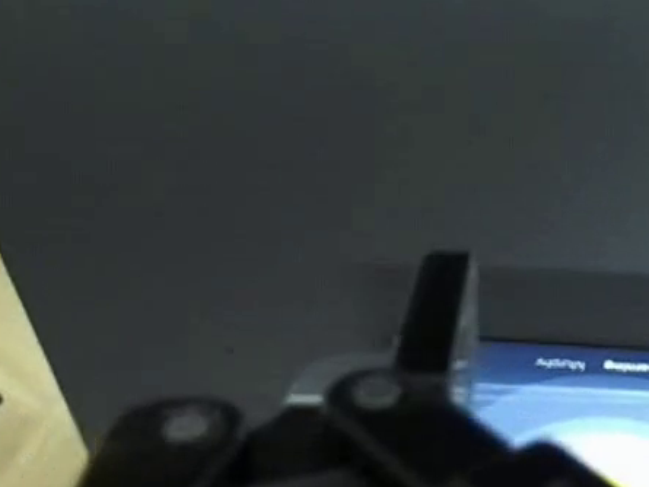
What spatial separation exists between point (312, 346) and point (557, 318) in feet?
0.541

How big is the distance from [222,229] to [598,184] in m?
0.236

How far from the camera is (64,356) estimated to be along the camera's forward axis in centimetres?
79.1

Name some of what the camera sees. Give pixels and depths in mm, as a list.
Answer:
- book (635,420): 637 mm

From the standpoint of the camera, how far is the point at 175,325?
0.747 meters

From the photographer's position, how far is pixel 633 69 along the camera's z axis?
0.550 meters

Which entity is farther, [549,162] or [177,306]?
[177,306]

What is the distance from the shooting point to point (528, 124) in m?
0.588

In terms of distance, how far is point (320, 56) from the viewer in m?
0.602

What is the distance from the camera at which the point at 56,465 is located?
2177mm

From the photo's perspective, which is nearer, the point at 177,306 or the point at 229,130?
the point at 229,130

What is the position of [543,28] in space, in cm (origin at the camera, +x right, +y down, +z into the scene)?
(11.4, -11.4, 55.3)

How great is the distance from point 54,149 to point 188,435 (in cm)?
60.5

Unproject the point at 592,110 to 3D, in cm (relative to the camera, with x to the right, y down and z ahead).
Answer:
(14.6, -7.3, 57.0)

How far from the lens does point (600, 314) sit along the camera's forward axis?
64.6cm

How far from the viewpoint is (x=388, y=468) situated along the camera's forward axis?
0.345ft

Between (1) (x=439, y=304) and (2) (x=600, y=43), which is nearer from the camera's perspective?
(1) (x=439, y=304)

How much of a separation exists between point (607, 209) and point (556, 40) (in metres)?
0.110
